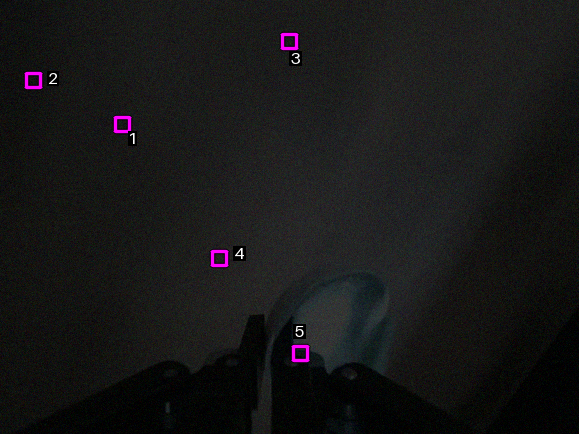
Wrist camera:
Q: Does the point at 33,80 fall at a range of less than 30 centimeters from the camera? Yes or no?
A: yes
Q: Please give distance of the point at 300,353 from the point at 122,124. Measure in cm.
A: 20 centimeters
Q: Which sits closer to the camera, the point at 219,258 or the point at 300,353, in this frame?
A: the point at 300,353
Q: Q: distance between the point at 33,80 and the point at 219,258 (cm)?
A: 19 centimeters
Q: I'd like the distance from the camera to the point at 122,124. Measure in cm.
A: 24 centimeters
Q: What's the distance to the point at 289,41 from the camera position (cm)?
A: 27 centimeters
